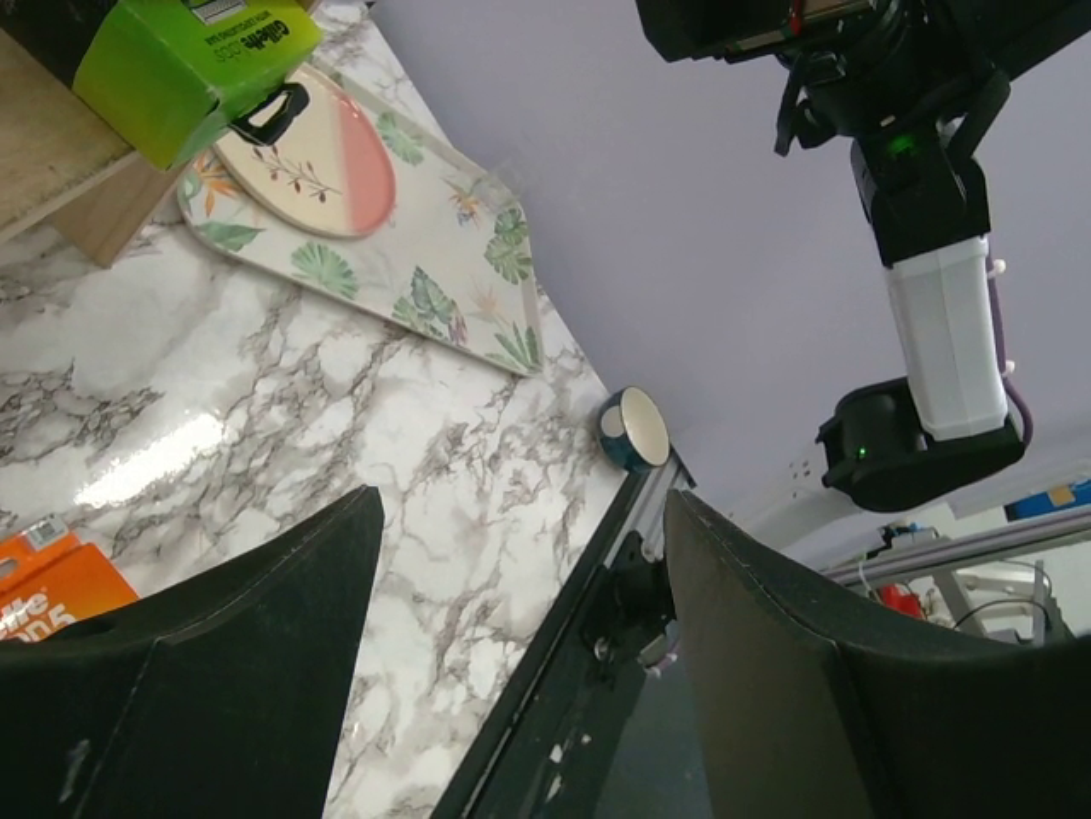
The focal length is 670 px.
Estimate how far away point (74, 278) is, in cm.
45.9
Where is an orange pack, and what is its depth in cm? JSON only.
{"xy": [58, 580], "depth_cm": 37.1}
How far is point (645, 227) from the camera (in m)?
0.909
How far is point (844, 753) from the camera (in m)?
0.060
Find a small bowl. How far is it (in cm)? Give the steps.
Location: (634, 439)
Endpoints: (614, 396), (650, 469)
Apparent size = √((650 − 614)² + (469 − 396)²) = 81 px
Physical size ≈ 10.6 cm
Depth = focal length × physical size ÷ apparent size = 670 × 10.6 ÷ 81 = 87.7 cm
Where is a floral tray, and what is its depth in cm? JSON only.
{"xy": [445, 272], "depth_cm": 77.6}
